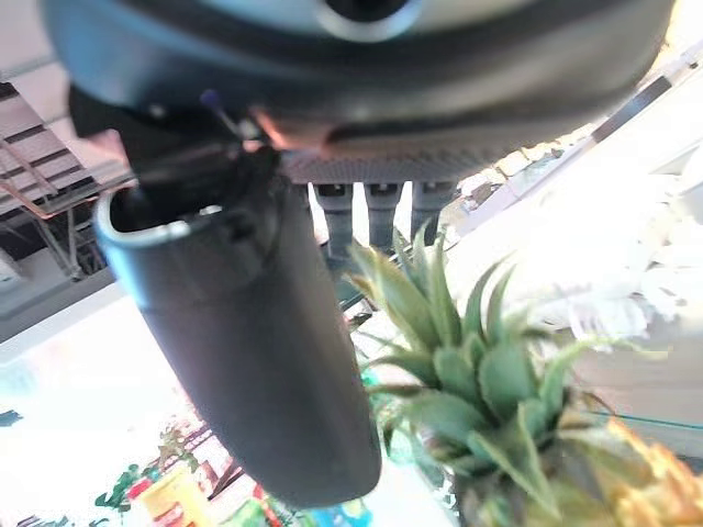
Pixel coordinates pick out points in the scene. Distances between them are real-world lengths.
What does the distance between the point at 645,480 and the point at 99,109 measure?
160 millimetres

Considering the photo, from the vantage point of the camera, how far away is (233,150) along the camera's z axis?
0.055m

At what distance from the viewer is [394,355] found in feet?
0.376

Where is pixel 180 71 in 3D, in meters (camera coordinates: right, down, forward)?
(-0.023, -0.027, 0.045)

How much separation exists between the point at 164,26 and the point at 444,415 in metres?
0.114

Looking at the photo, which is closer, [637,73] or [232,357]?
[637,73]

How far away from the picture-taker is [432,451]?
0.108 m

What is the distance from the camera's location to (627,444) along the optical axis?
105 millimetres

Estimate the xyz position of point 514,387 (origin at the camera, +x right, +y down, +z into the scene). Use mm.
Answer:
(52, 35, 103)

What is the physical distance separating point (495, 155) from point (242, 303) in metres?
0.055

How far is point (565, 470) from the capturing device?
0.332 feet

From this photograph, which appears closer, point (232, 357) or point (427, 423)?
point (232, 357)

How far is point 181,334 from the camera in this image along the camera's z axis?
0.066 meters

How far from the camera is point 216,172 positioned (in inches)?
2.23

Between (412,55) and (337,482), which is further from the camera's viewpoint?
(337,482)

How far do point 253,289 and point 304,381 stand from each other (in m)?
0.028

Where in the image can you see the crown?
(450, 350)

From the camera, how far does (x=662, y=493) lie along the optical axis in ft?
0.309
